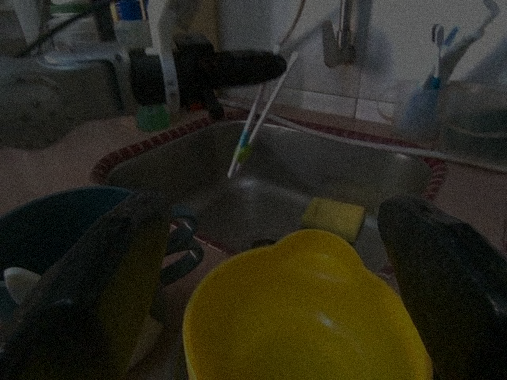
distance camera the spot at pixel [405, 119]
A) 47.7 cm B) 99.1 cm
A
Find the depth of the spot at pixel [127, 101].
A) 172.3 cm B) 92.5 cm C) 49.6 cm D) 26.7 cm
D
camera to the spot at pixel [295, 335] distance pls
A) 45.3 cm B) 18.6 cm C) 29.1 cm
B
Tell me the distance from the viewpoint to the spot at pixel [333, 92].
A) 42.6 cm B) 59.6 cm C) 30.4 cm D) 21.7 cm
B
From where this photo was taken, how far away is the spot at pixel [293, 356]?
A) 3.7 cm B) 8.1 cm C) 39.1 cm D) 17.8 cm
D
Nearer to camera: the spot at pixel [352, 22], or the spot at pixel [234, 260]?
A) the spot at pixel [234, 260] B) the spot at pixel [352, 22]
A
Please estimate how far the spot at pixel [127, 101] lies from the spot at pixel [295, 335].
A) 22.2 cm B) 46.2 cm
A
